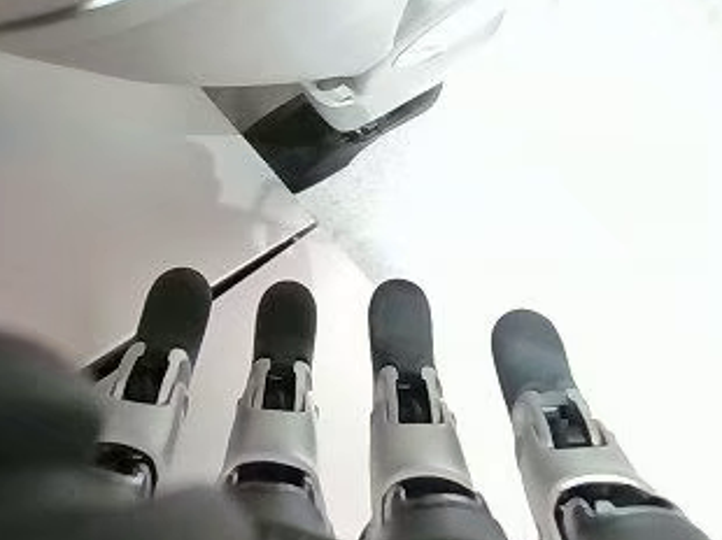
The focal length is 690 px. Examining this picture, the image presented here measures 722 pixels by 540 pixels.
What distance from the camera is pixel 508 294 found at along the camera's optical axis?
52.0cm

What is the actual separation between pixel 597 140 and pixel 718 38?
9.9cm

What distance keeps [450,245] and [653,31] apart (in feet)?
0.633

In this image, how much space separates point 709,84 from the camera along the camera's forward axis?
0.505 metres

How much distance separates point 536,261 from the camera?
0.517 metres

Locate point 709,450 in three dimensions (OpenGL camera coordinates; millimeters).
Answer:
(248, -131, -529)

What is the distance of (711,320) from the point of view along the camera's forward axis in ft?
1.704

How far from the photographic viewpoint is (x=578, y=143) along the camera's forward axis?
0.508m

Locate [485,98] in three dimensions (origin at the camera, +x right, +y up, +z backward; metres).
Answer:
(0.085, 0.119, -0.505)

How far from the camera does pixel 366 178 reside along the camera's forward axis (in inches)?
20.12

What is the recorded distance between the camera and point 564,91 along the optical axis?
1.655 feet

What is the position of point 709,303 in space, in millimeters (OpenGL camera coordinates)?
(241, -25, -519)

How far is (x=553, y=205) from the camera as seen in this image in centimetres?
51.3

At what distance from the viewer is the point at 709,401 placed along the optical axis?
1.724 feet
